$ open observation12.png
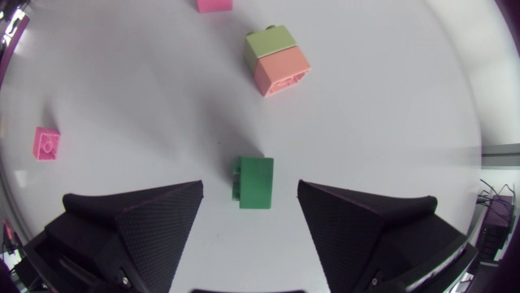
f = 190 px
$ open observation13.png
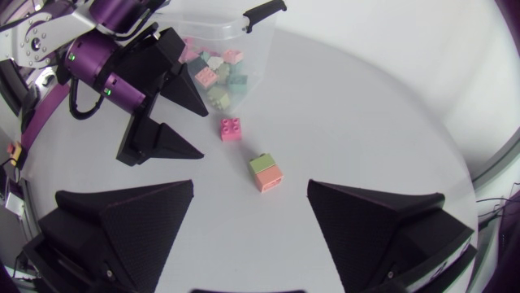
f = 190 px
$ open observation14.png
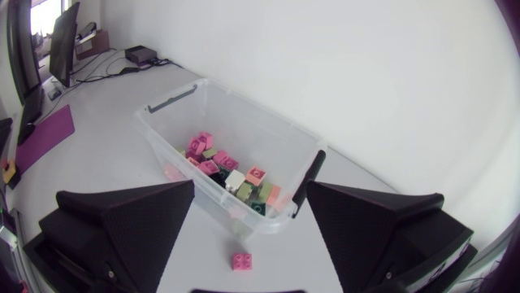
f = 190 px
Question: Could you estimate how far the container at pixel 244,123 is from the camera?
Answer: Somewhere near 36.1 cm.

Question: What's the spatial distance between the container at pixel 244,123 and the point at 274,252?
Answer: 25.7 cm

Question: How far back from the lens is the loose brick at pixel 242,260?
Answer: I'd estimate 26.5 cm.

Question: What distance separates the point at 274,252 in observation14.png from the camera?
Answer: Approximately 30.2 cm.

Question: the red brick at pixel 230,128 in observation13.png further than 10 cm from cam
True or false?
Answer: true

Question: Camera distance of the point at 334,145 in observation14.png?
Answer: It's 55.8 cm away.

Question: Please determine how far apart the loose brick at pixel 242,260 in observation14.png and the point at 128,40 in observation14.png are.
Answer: 156.9 cm or so.

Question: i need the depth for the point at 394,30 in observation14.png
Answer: It's roughly 29.0 cm from the lens.

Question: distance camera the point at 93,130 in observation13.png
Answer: Its depth is about 30.4 cm.

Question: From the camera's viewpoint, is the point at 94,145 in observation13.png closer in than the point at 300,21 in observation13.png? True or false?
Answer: true

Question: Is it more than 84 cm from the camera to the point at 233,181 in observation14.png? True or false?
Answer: false

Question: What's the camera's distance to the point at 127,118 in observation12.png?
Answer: Looks like 12.9 cm.

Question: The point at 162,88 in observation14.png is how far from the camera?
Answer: I'd estimate 64.9 cm.

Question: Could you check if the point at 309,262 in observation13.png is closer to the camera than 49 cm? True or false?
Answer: true

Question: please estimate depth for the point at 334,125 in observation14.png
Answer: Estimated at 52.8 cm.

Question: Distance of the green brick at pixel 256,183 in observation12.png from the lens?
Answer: Somewhere near 10.5 cm.

